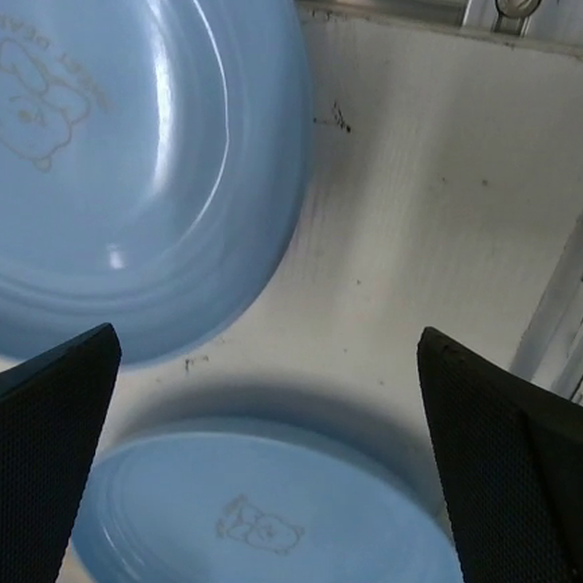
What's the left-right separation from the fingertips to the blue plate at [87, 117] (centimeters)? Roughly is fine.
6cm to the left or so.
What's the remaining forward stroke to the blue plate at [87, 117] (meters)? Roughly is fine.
That'd be 0.07m.
